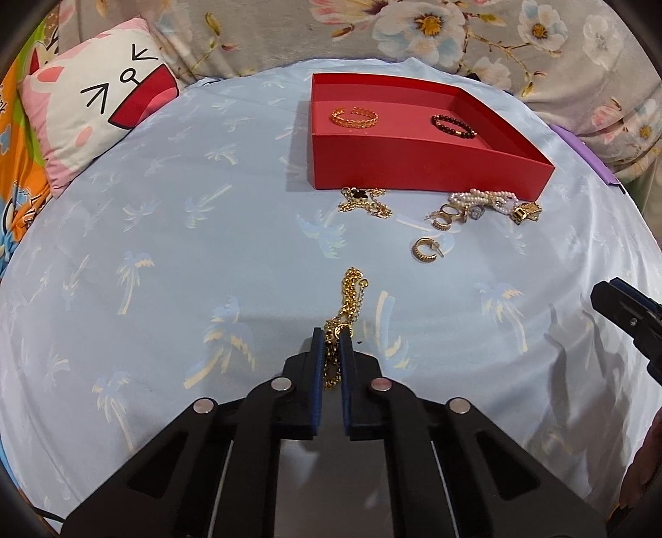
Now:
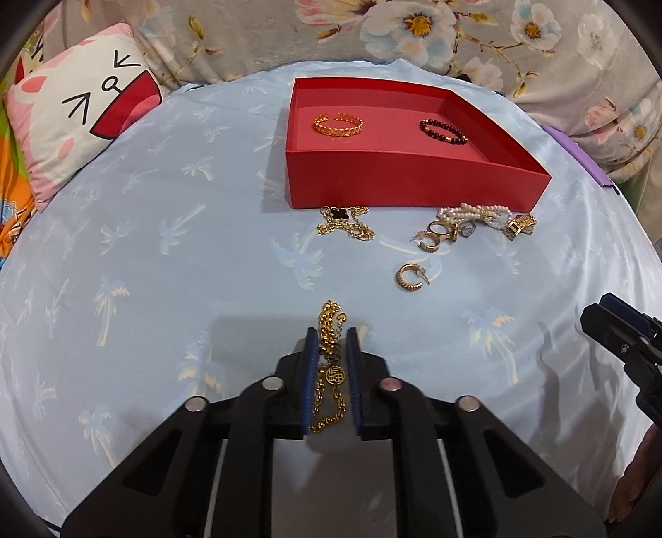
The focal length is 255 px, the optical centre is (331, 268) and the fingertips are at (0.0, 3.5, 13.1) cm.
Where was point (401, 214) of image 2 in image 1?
[416, 197]
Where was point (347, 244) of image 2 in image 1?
[367, 221]
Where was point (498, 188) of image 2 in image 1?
[506, 178]
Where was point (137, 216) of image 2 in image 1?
[162, 196]
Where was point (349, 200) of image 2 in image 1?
[368, 183]
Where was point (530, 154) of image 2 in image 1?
[536, 149]
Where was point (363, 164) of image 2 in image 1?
[381, 150]
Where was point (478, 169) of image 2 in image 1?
[487, 159]
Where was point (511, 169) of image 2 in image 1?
[517, 158]
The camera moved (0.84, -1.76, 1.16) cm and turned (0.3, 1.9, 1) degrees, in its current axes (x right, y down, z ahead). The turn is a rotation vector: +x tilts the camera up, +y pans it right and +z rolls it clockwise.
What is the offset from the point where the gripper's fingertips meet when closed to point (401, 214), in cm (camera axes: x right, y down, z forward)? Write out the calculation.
Same point in image 1: (416, 197)
Lens distortion: too large to triangulate
Estimated depth ~ 18.7 cm
Right of the camera ~ 5.4 cm
Down from the camera ~ -4.2 cm
From the fingertips = (right, down, depth) - fingertips = (5.4, -4.2, 18.7) - (0.0, 3.5, 13.1) = (5.4, -7.7, 5.6) cm
Between the fingers? no
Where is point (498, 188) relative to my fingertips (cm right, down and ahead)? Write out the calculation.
Same point in image 1: (506, 178)
Lens distortion: too large to triangulate
Estimated depth ~ 17.9 cm
Right of the camera ~ 14.6 cm
Down from the camera ~ -7.0 cm
From the fingertips = (right, down, depth) - fingertips = (14.6, -7.0, 17.9) - (0.0, 3.5, 13.1) = (14.6, -10.5, 4.8) cm
Between the fingers? no
